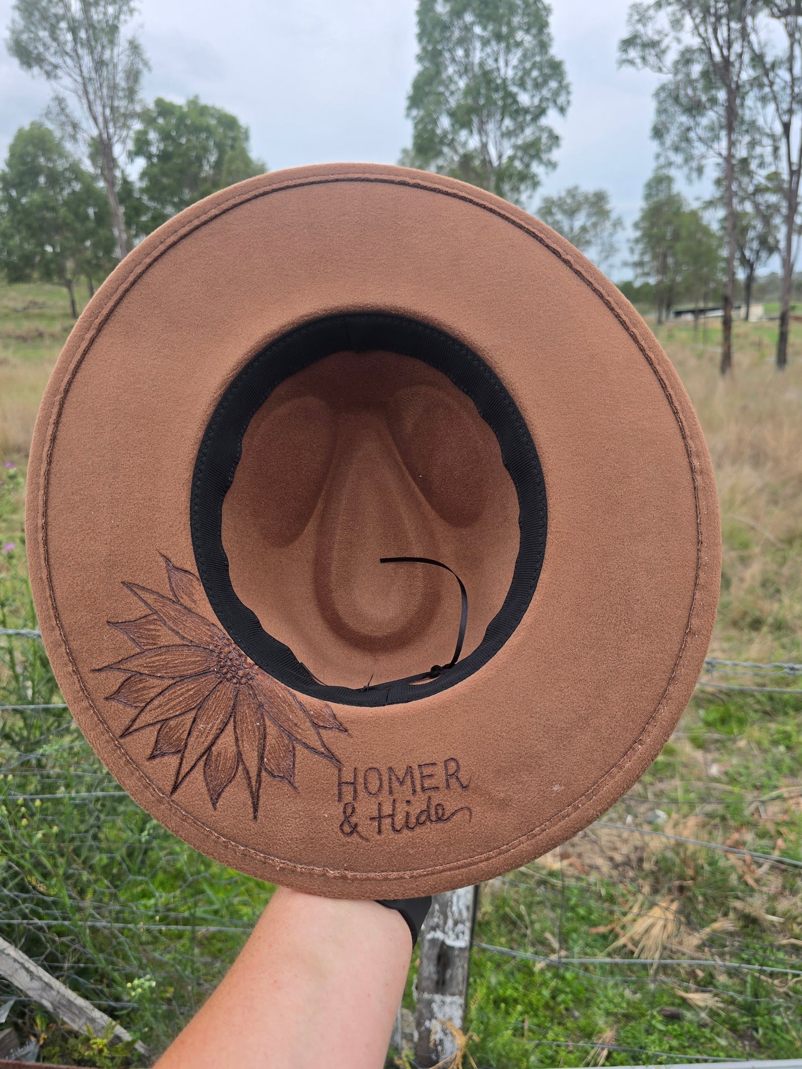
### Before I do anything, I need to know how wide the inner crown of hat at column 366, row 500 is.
20.0 cm.

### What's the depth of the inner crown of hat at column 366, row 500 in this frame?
43.8 cm.

